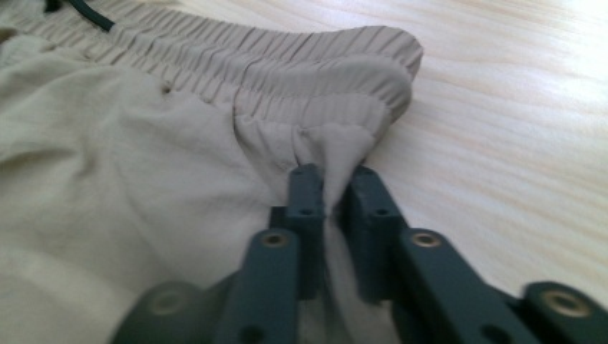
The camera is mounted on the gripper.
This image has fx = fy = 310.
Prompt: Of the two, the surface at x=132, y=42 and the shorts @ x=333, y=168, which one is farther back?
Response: The surface at x=132, y=42

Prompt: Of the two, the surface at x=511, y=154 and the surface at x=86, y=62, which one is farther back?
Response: The surface at x=86, y=62

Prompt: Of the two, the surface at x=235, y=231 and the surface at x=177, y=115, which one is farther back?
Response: The surface at x=177, y=115

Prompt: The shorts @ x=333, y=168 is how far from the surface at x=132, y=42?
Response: 14.0cm

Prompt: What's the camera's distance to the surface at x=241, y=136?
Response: 11.9cm

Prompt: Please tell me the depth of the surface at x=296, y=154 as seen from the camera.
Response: 10.8cm

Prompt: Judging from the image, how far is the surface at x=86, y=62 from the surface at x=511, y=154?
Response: 20.6cm

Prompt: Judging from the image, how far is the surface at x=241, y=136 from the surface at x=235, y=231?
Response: 4.2cm

